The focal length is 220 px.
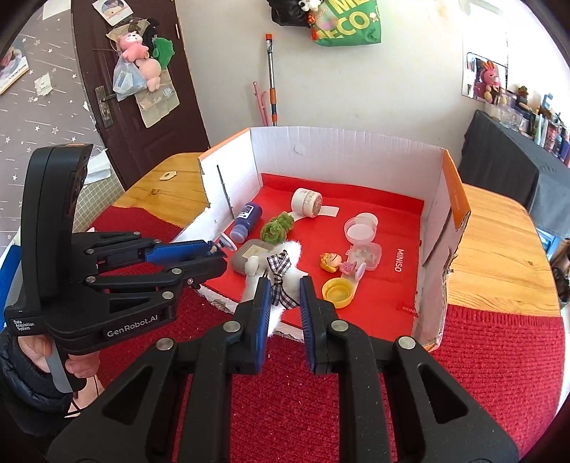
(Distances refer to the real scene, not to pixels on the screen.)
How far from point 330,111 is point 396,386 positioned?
1306mm

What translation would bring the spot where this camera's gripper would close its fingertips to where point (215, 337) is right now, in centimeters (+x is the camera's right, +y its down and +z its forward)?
(-2.5, 0.3, -6.0)

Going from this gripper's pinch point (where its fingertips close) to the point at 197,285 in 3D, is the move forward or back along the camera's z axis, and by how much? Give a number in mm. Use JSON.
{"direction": "forward", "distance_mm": 26}

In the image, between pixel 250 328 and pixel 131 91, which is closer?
pixel 250 328

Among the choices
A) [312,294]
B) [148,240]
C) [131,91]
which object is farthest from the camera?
[131,91]

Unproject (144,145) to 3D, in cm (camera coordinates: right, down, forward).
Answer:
(-88.8, -52.5, 113.4)

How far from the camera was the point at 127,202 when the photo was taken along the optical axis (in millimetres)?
450

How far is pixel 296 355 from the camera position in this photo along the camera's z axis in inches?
6.87

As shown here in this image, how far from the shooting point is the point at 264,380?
0.159 m

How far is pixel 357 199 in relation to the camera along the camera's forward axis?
11.96 inches

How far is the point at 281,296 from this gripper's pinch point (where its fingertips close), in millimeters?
10

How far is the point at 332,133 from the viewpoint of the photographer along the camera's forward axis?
266 mm

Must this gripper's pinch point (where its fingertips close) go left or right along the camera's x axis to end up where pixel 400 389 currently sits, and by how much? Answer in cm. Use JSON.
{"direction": "right", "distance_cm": 3.6}

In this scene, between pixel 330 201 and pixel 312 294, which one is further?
pixel 330 201

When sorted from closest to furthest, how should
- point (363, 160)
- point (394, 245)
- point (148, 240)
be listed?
point (148, 240), point (394, 245), point (363, 160)

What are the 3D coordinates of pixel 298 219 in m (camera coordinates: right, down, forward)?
(0.020, -0.010, 0.303)

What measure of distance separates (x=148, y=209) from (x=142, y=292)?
1.203 feet

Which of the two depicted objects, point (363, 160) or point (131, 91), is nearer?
point (363, 160)

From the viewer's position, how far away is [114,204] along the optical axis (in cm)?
46.0

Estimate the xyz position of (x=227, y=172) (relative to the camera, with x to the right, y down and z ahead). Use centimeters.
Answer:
(-7.7, -7.5, 29.2)

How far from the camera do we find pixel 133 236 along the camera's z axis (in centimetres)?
16.4

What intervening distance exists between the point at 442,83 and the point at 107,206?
75.11 inches

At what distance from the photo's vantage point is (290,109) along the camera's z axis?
1.208 m

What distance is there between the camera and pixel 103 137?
0.850 m

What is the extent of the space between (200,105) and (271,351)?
5.773 feet

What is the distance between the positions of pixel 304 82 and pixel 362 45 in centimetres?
40.9

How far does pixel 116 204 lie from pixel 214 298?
479 mm
